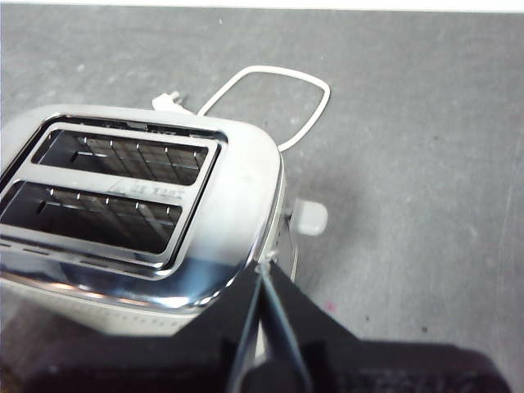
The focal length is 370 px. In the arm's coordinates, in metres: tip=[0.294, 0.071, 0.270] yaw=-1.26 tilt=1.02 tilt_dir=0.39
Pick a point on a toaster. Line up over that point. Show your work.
Toaster: pixel (137, 210)
Spot straight below the gripper: below the picture
Offset right in the picture ≈ -0.110 m
Offset up in the picture ≈ 0.097 m
Picture right, in the arm's axes = (cos(yaw), sin(yaw)) = (cos(-1.26), sin(-1.26)) = (0.306, -0.952)
Picture up, in the arm's axes = (-sin(yaw), cos(yaw)) = (0.952, 0.306)
Move = offset right * picture right + offset up * picture up = -0.110 * (0.306, -0.952) + 0.097 * (0.952, 0.306) = (0.059, 0.134) m
New position = tip + move = (0.294, 0.071) + (0.059, 0.134) = (0.353, 0.205) m
Distance to move = sqrt(0.059^2 + 0.134^2) = 0.146 m
Lined up to begin with (within 0.02 m)? 0.146 >= 0.02, so no
